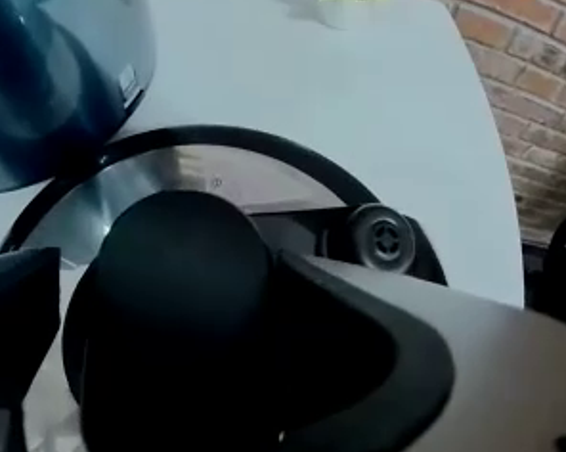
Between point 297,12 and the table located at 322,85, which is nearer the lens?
The table located at 322,85

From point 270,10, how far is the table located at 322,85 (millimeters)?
125 millimeters

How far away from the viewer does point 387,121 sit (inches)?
9 inches

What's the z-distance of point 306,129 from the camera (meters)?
0.22 meters

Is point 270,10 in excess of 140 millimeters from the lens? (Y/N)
Y

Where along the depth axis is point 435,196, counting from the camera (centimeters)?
22 centimeters

